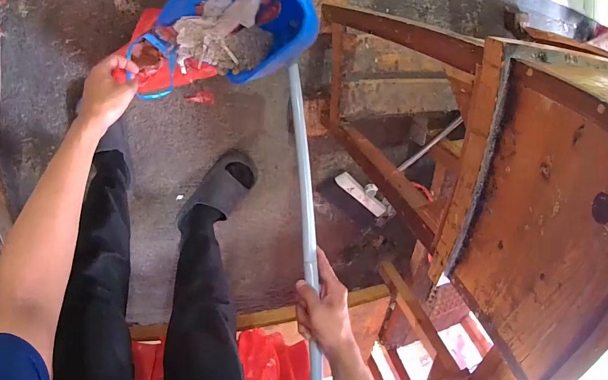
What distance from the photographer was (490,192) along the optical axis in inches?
14.80

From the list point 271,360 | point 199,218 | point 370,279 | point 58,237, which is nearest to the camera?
point 58,237

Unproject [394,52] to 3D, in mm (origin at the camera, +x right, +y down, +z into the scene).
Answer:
(212, -295, 734)

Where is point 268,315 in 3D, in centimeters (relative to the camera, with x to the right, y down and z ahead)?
(-9.2, 37.4, 100.8)

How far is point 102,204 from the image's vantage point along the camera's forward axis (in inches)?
26.20

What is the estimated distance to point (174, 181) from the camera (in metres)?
0.90

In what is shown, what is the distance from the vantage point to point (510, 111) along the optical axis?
0.33m

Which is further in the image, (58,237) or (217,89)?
(217,89)

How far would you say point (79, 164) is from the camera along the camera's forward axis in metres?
0.34

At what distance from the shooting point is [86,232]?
608 mm

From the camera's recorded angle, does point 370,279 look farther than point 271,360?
Yes

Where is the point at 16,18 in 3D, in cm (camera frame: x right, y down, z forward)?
(-64.3, -39.2, 54.2)

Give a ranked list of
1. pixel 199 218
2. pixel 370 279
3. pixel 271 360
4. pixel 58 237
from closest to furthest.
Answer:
pixel 58 237
pixel 271 360
pixel 199 218
pixel 370 279

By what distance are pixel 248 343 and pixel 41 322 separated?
0.61 meters

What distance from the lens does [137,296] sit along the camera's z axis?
107.0 cm

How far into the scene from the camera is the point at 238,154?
2.897 feet

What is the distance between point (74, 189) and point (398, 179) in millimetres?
500

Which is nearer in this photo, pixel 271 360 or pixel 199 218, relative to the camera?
pixel 271 360

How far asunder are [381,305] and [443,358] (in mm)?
307

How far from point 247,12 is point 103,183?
1.580ft

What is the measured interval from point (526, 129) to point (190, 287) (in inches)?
25.77

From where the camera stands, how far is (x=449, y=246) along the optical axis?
0.44 meters

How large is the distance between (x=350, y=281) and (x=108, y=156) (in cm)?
95.0
